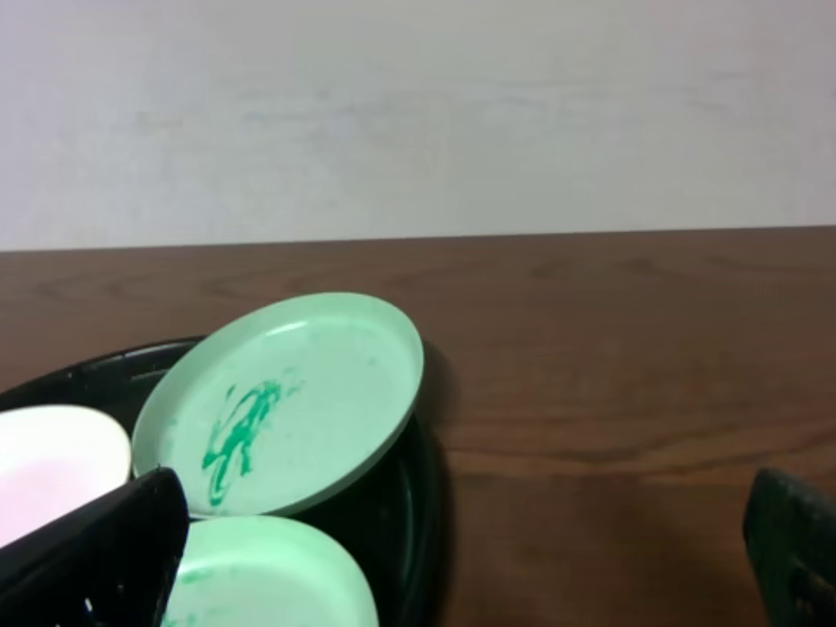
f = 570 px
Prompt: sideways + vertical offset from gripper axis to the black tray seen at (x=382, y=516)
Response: Go 4.0 cm left and 14.9 cm down.

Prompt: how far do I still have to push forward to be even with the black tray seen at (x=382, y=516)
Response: 15.2 cm.

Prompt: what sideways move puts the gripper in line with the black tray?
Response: Just about 4.0 cm left.

